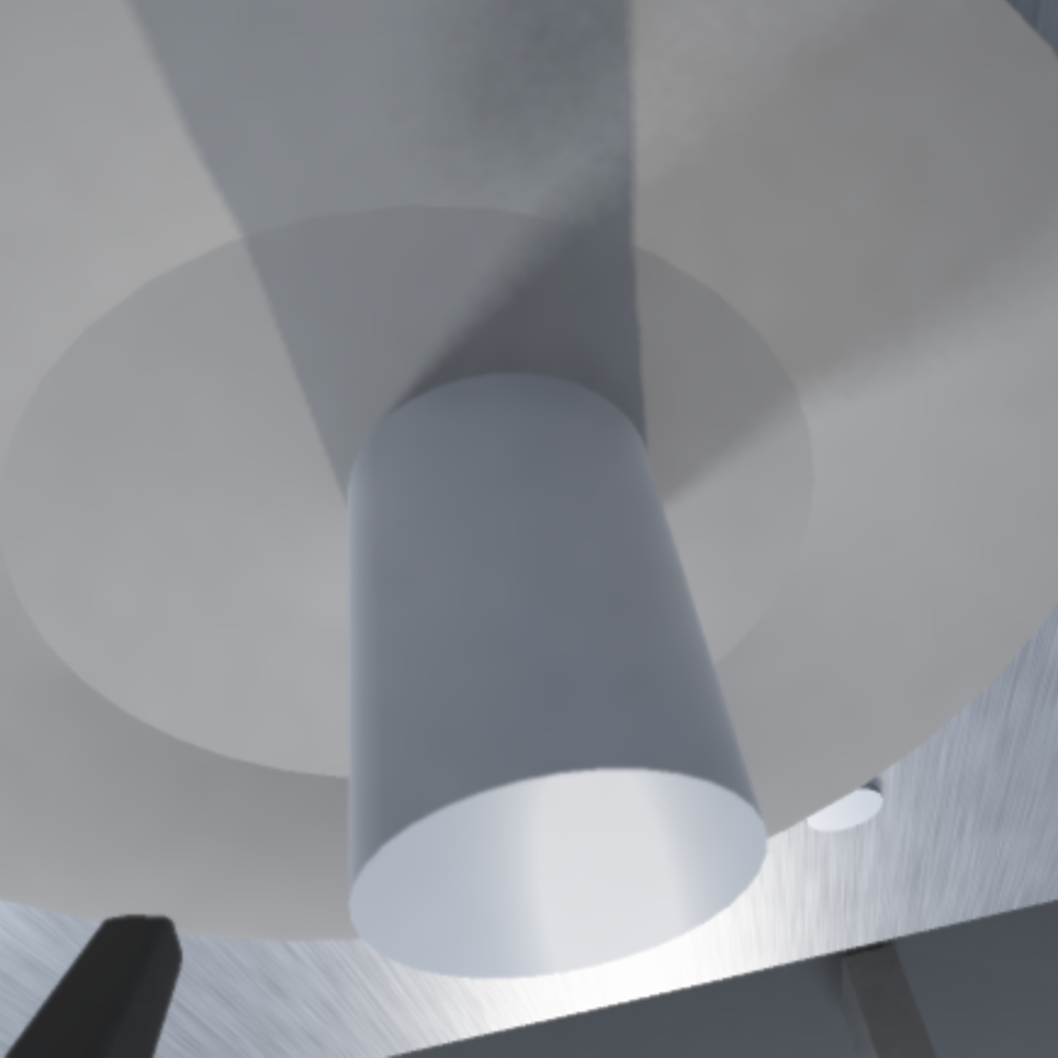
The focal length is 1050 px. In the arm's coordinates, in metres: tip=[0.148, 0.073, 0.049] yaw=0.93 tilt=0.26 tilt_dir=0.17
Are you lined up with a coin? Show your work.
Coin: at (847, 811)
Where the gripper would land: (616, 886)
Error right in the picture ≈ 0.072 m
Error up in the picture ≈ -0.113 m (as if seen from straight overhead; perspective puts the point's pixel above the landing spot)
Picture right, in the arm's axes = (cos(yaw), sin(yaw)) = (cos(0.93), sin(0.93)) = (0.598, 0.802)
Picture up, in the arm's axes = (-sin(yaw), cos(yaw)) = (-0.802, 0.598)
Move = error right × picture right + error up × picture up = 0.072 × (0.598, 0.802) + (-0.113) × (-0.802, 0.598) = (0.134, -0.010) m
New position = tip + move = (0.148, 0.073) + (0.134, -0.010) = (0.282, 0.063) m
Length of the move = √(0.134² + (-0.010)²) = 0.134 m
Lined up (within 0.02 m)? 0.134 ≥ 0.02, so no
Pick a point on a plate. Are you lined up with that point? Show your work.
Plate: at (349, 227)
Where the gripper would land: (616, 886)
Error right in the picture ≈ -0.022 m
Error up in the picture ≈ 0.047 m
Picture right, in the arm's axes = (cos(yaw), sin(yaw)) = (cos(0.93), sin(0.93)) = (0.598, 0.802)
Picture up, in the arm's axes = (-sin(yaw), cos(yaw)) = (-0.802, 0.598)
Move = error right × picture right + error up × picture up = -0.022 × (0.598, 0.802) + 0.047 × (-0.802, 0.598) = (-0.051, 0.010) m
New position = tip + move = (0.148, 0.073) + (-0.051, 0.010) = (0.097, 0.083) m
Length of the move = √((-0.051)² + 0.010²) = 0.052 m
Lined up (within 0.02 m)? 0.052 ≥ 0.02, so no
